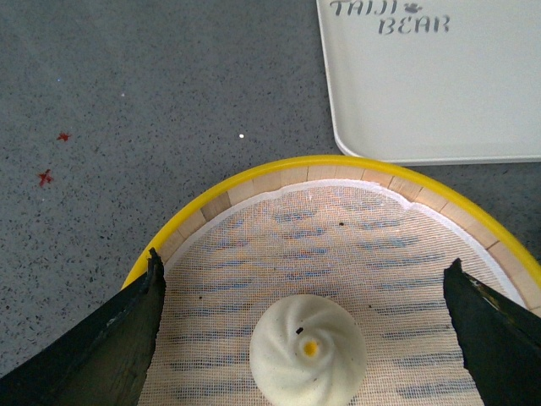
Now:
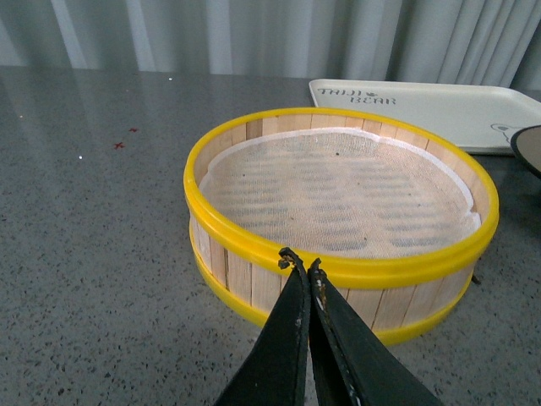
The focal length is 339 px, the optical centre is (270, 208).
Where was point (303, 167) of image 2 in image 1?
[290, 260]
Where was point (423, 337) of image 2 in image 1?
out of view
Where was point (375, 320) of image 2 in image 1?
out of view
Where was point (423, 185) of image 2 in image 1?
hidden
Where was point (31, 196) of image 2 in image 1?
out of view
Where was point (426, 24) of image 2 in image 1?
out of view
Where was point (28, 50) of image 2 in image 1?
out of view
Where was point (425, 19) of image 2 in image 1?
out of view
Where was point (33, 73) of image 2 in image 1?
out of view
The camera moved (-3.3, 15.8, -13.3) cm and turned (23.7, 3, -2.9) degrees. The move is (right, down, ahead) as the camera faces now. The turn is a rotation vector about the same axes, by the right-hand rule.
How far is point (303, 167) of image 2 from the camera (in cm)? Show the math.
Match in image 1: (290, 260)
Lens distortion: small
With the camera's turn undone = (290, 260) rotated by (-23.7, -3, 2.9) degrees = (267, 424)
Parallax in y = 424 - 167 = 257 px
Pixels from centre = 424 - 208 = 216 px
Depth = (focal length * move down - pixels from centre * move ahead) / parallax = (339 * 15.8 - 216 * (-13.3)) / 257 = (5356.2 - (-2872.8)) / 257 = 8229 / 257 = 32.0 cm
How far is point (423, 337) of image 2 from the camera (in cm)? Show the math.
Match in image 1: out of view, so can't triangulate
Depth ≈ 20.6 cm
